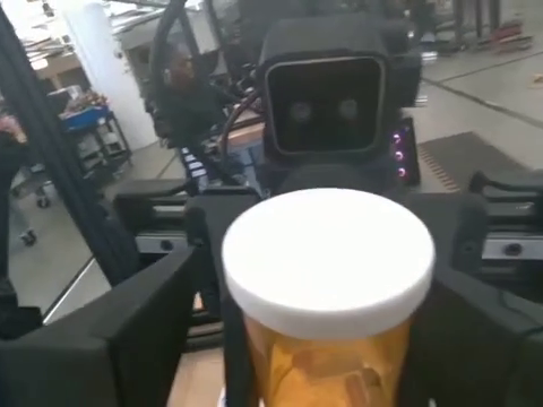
> Would you say the white cap at column 328, row 252 is wider than 2 cm? (yes/no)
Yes.
> I want to know how far the white cap at column 328, row 252 is from the camera. Give it in cm. Leave out the unit.
6.8
